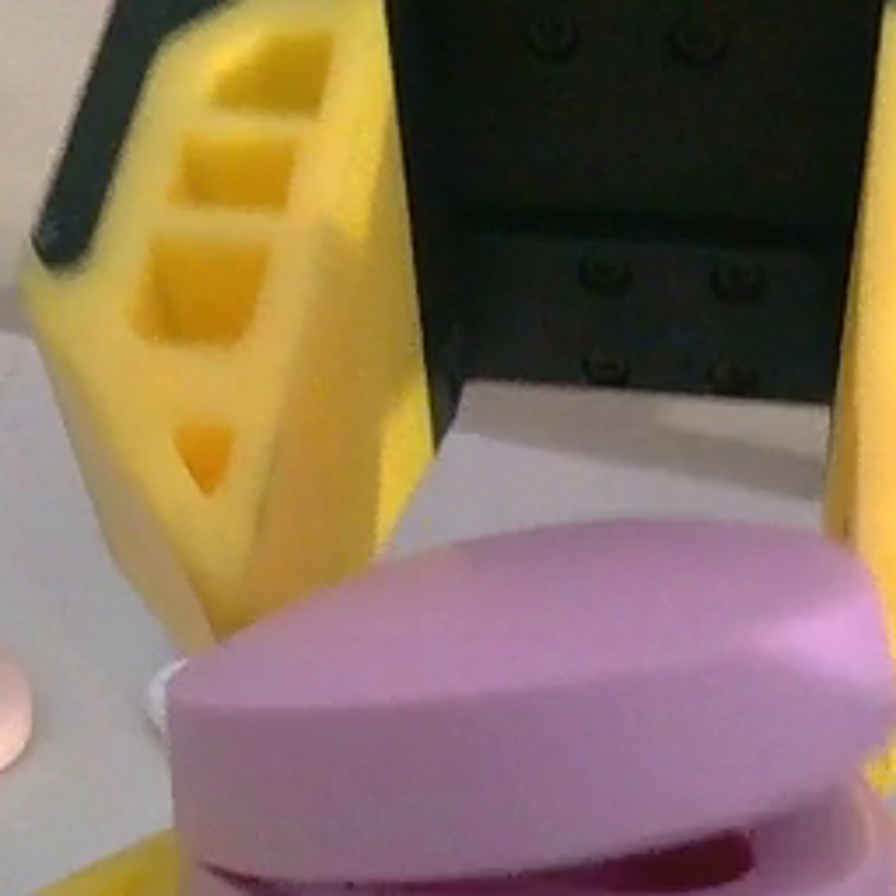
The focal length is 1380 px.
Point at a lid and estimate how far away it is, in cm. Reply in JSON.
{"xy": [572, 694], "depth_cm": 5.9}
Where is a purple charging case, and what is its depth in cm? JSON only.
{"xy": [554, 887], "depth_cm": 6.4}
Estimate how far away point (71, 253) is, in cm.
11.4
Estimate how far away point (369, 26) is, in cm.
12.5
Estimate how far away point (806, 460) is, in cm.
75.5
